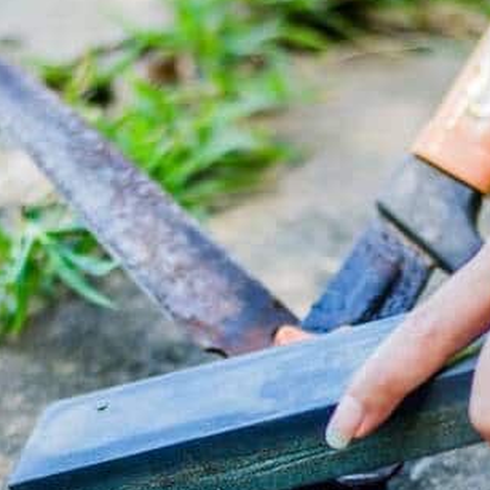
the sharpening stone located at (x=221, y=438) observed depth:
70.3 centimetres
